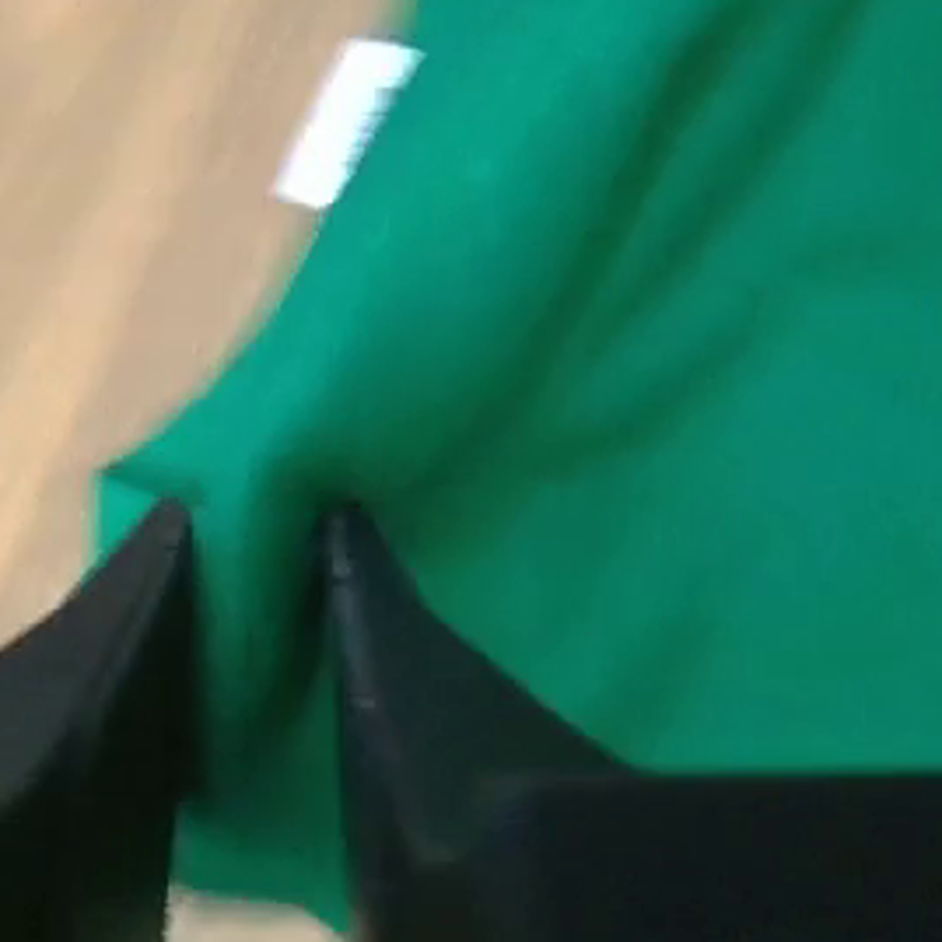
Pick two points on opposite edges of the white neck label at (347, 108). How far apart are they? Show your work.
True size ≈ 3.4 cm
Endpoints: (289, 206), (388, 40)
Apparent size = √((388 - 289)² + (206 - 40)²) = 193 px
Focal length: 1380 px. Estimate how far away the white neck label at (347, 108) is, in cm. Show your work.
Depth = focal length · true size / apparent size = 1380 · 3.4 / 193 = 24.3 cm
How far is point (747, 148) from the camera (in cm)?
19.1
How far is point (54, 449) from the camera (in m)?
0.267
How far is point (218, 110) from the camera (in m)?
0.259
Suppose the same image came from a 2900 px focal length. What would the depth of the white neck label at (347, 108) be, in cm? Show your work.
Depth = focal length · true size / apparent size = 2900 · 3.4 / 193 = 51.1 cm
